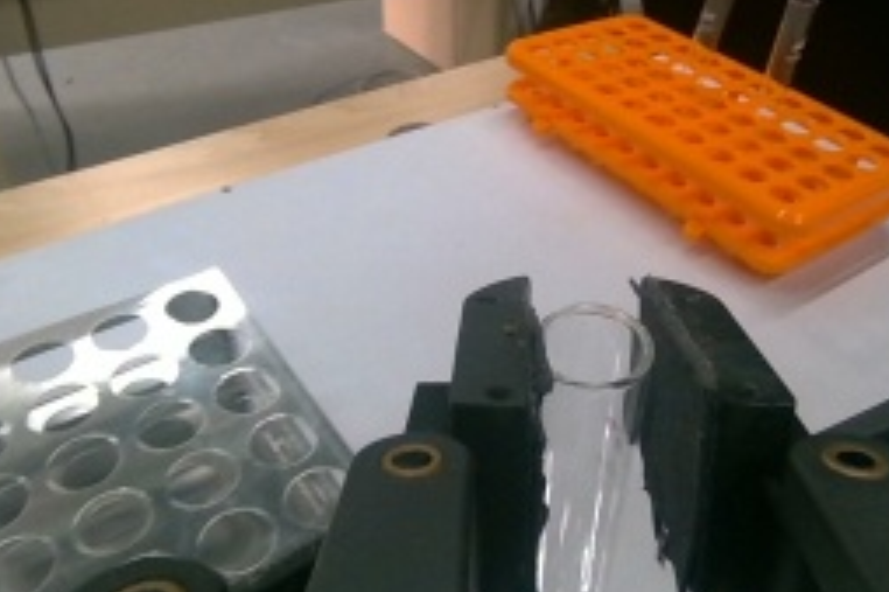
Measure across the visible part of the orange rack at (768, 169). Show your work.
Real size: about 24.6 cm
Edges: (508, 47), (865, 226)
Size in the image = sqrt((865 - 508)^2 + (226 - 47)^2) = 399 px
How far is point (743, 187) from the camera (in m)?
0.387
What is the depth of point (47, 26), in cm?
132.1
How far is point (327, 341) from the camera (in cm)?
35.3
